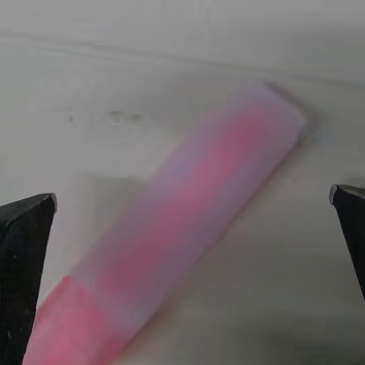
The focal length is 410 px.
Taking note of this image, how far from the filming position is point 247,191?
0.13 meters

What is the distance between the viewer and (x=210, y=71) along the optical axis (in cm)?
13.9

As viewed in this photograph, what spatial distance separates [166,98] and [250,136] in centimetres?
3.2

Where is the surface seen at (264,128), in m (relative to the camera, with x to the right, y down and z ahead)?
(0.026, -0.017, 0.131)

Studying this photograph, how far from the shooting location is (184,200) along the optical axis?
0.430 feet

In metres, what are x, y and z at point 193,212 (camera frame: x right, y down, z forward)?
(0.003, 0.010, 0.130)

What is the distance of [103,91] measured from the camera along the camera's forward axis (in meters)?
0.14

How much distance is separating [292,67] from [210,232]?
0.198 feet

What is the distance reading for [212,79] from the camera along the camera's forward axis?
138mm

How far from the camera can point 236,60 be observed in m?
0.14

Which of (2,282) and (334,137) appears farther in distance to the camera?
(334,137)

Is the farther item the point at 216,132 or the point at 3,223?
the point at 216,132

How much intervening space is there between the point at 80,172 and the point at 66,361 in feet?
0.20

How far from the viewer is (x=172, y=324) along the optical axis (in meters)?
0.13

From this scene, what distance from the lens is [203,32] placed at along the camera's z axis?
5.55 inches

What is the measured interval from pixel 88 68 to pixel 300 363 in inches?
4.70

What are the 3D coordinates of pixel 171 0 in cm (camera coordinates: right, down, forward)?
(-0.4, -6.6, 14.4)

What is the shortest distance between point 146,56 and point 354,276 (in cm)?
9.7

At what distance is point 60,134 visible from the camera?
0.14 meters

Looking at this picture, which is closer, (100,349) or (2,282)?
(2,282)

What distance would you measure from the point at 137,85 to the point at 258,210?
6.0 centimetres
